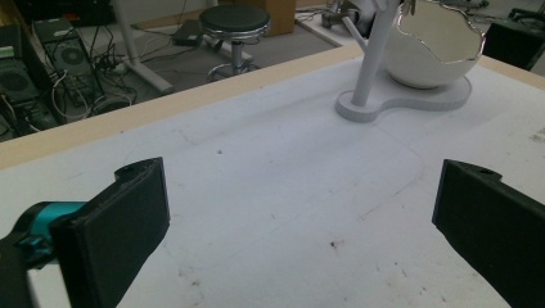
Question: I'm trying to figure out if the bowl located at (435, 41) or the point at (48, 280) is closer to the camera. Which?
1: the point at (48, 280) 2: the bowl located at (435, 41)
Answer: 1

Question: The point at (223, 71) vs the point at (420, 275), which is nearer the lens?
1: the point at (420, 275) 2: the point at (223, 71)
Answer: 1

Question: Need depth of the point at (306, 41) from the camera.
1: 419 cm 2: 224 cm
Answer: 2

Question: What is the depth value of the point at (104, 93)?
1: 150 cm 2: 79 cm
Answer: 1

Question: What's the camera's distance to the point at (330, 113)?
1: 38 cm 2: 22 cm
Answer: 1

